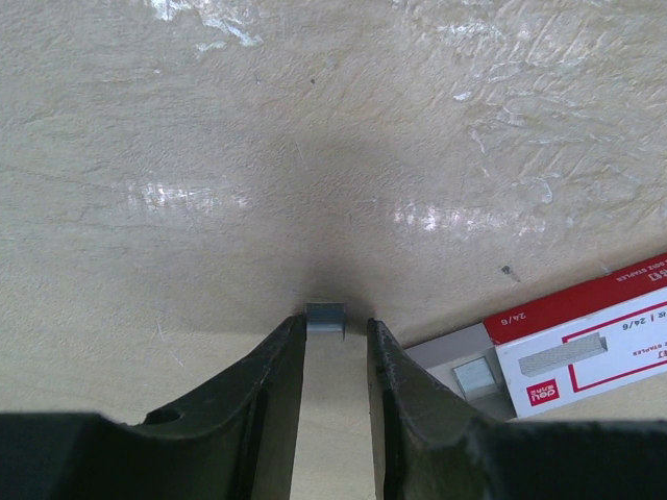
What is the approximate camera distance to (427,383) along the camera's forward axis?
89 mm

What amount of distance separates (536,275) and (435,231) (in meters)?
0.04

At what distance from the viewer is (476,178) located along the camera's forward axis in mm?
127

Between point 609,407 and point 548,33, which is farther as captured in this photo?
point 609,407

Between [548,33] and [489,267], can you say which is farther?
[489,267]

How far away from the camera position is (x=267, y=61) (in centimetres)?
11.2

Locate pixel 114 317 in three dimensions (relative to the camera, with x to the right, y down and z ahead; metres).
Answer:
(-0.071, 0.022, 0.148)

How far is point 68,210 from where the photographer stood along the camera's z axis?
13.1cm

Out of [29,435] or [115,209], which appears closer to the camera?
[29,435]

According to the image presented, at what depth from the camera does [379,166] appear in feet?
0.41

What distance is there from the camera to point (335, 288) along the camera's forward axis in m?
0.14

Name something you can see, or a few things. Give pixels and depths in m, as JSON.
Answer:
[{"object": "box", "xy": [598, 340], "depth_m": 0.136}]

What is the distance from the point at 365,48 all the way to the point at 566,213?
77 mm

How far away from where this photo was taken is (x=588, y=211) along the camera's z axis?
0.432ft

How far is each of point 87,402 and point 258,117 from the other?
12.3 cm

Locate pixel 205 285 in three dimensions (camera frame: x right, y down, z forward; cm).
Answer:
(-4.0, 1.1, 14.3)

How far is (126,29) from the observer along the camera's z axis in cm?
10.9

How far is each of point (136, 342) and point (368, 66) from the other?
0.376 feet
